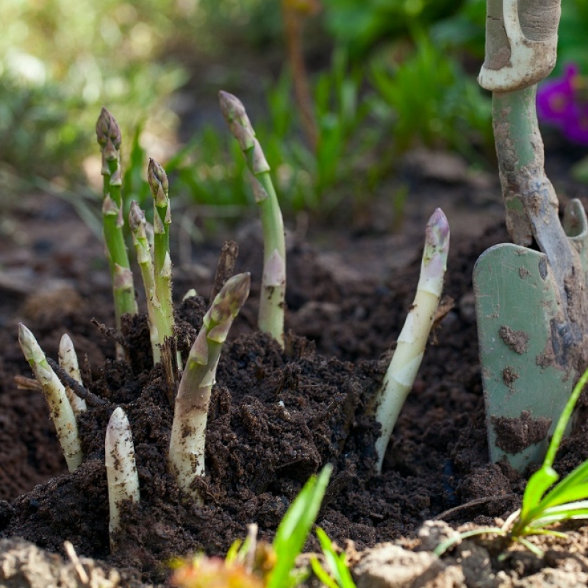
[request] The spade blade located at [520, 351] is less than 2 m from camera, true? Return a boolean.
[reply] True
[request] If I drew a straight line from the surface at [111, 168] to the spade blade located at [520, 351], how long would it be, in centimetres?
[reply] 24.6 cm.
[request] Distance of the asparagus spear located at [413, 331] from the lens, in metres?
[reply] 0.641 m.
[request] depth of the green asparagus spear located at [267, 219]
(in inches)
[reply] 26.4 in.
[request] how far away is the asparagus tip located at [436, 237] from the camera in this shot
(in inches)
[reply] 24.8 in.
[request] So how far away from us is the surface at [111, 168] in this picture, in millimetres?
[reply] 637 mm.
